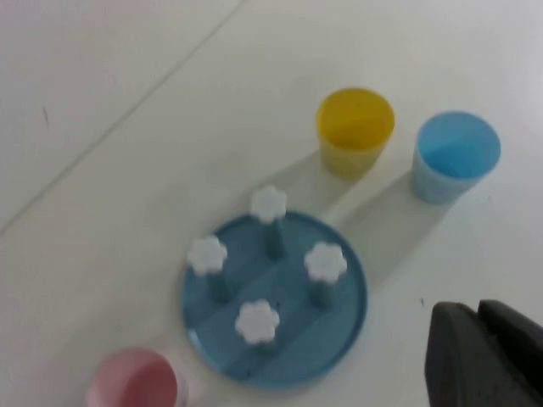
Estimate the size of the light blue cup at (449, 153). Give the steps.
Physical size ~ 9.3 cm
Edges: (413, 185), (485, 122)
Apparent size = sqrt((485 - 413)**2 + (185 - 122)**2) = 96 px
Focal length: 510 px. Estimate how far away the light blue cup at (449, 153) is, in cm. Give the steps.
Depth = focal length * physical size / apparent size = 510 * 9.3 / 96 = 49.4 cm
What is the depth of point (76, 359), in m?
0.52
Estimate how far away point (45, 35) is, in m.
0.71
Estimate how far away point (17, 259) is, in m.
0.57
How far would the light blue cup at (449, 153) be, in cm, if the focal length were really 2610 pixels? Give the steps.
Depth = focal length * physical size / apparent size = 2610 * 9.3 / 96 = 252.8 cm
